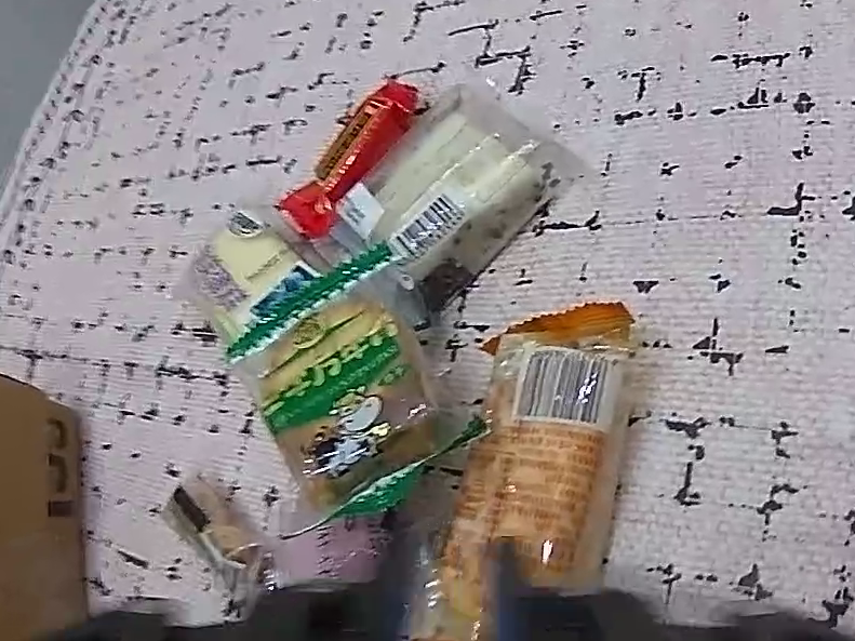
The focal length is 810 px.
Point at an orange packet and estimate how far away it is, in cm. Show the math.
Location: (547, 466)
Endpoints: (464, 470), (616, 507)
Span in pixels = √((616 - 464)² + (507 - 470)²) = 156 px
Real span ≈ 4.0 cm
Depth = focal length · real span / span in pixels = 810 · 4.0 / 156 = 20.8 cm
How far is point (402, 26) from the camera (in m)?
0.335
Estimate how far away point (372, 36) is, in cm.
34.2
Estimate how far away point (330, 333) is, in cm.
23.2
